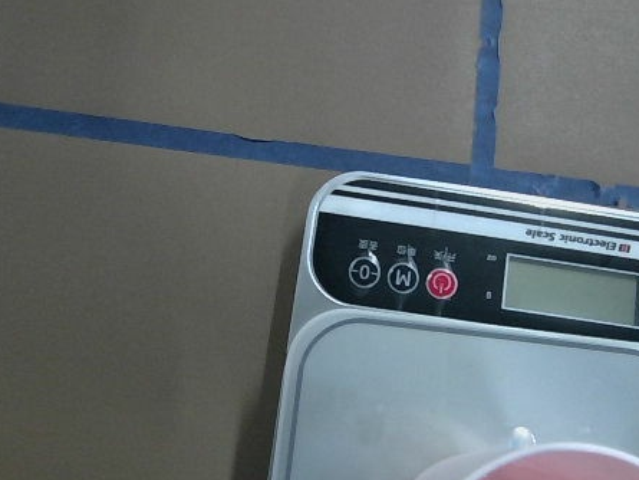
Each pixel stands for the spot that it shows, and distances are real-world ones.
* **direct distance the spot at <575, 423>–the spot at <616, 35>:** 17.3cm
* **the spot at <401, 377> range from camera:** 22.7cm
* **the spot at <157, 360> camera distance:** 26.0cm
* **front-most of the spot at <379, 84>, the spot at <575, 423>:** the spot at <575, 423>
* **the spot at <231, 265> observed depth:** 26.8cm
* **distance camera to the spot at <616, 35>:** 29.1cm
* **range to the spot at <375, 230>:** 25.1cm
